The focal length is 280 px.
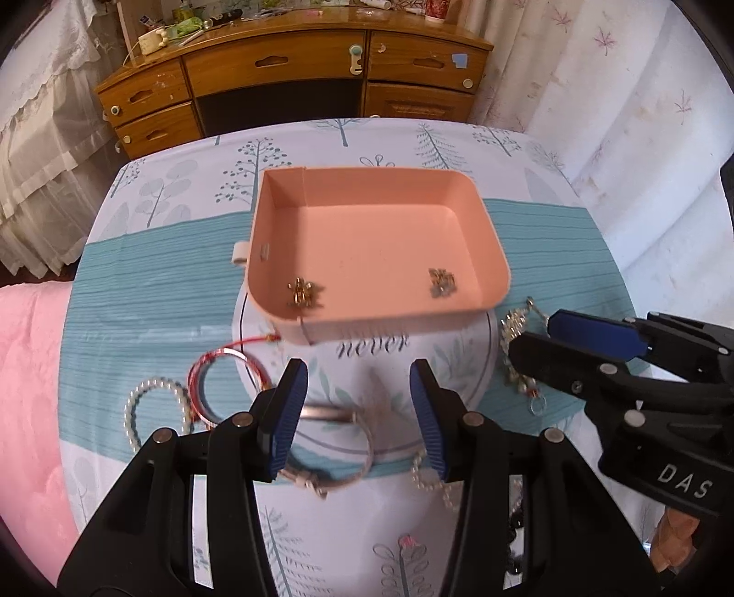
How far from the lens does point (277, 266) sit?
0.207 metres

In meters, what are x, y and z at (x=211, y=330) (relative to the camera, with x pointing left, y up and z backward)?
(0.114, -0.031, -0.193)

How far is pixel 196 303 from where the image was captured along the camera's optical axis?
0.662 feet

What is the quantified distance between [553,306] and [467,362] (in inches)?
4.35

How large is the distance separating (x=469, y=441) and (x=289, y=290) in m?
0.163

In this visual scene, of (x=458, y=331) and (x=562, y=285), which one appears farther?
(x=562, y=285)

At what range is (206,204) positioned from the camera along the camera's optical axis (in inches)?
9.77

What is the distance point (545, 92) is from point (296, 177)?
56.7 centimetres

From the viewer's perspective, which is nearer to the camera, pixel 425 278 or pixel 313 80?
pixel 425 278

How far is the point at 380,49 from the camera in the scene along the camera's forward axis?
0.529m

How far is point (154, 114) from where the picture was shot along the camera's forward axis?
1.822 feet

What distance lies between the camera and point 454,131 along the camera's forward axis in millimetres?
331

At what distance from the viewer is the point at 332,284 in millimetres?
214

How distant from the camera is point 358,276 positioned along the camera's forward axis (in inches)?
8.59

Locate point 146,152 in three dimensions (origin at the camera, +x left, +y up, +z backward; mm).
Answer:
(719, 460, -662)

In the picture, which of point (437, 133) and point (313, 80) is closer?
point (437, 133)

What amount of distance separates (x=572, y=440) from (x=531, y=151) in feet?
1.275
